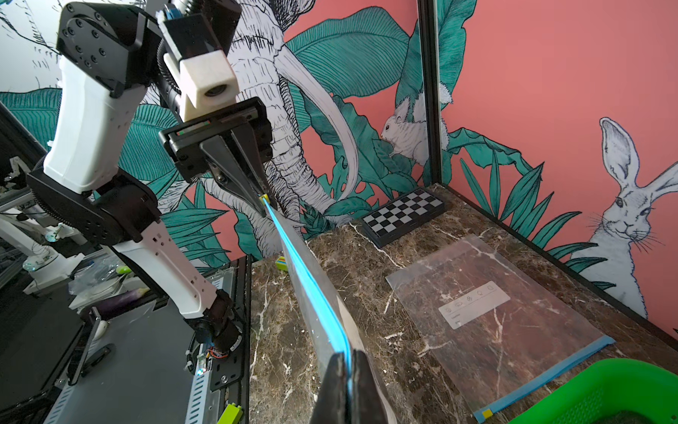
Prompt: What's the camera's distance to the spot at pixel (618, 93)?
Response: 38.5 centimeters.

Prompt: How far off is the spot at pixel (481, 376) from whoever took this picture?
Response: 42.7 centimeters.

Prompt: So how far away from us is the spot at pixel (260, 400) in this picture?
Response: 50.3 centimeters.

Prompt: Looking at this photo, is the spot at pixel (458, 359) or the spot at pixel (522, 404) farther from where the picture was taken?
Response: The spot at pixel (458, 359).

Prompt: How do the spot at pixel (208, 266) and the spot at pixel (106, 423) compare, which is closer to the camera?
Response: The spot at pixel (106, 423).

Prompt: Tell me how far it is between the spot at pixel (522, 404) and the spot at pixel (106, 423).
Response: 82.5 centimeters.

